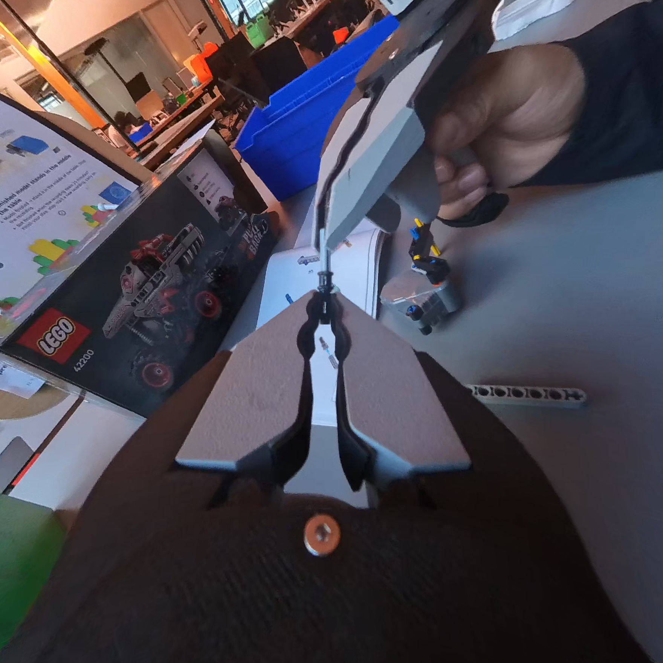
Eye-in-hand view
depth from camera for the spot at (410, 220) 12.0 inches
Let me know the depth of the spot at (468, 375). 7.4 inches
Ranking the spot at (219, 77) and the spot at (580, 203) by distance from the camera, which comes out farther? the spot at (219, 77)
